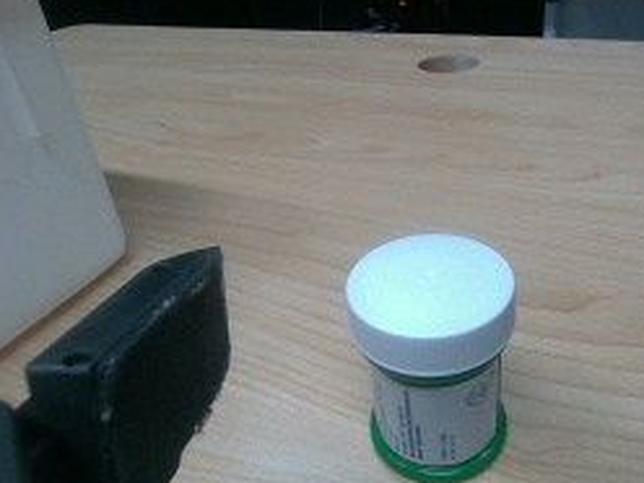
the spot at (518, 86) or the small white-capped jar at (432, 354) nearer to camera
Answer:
Should be the small white-capped jar at (432, 354).
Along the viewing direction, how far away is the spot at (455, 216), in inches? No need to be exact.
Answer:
The depth is 10 inches.
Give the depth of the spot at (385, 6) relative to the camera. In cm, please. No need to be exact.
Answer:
Its depth is about 173 centimeters.
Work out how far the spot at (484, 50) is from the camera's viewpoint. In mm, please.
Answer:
It's roughly 460 millimeters from the lens.
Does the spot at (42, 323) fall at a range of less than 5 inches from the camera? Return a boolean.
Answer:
False
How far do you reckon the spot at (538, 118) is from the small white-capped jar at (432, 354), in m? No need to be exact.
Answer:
roughly 0.26 meters
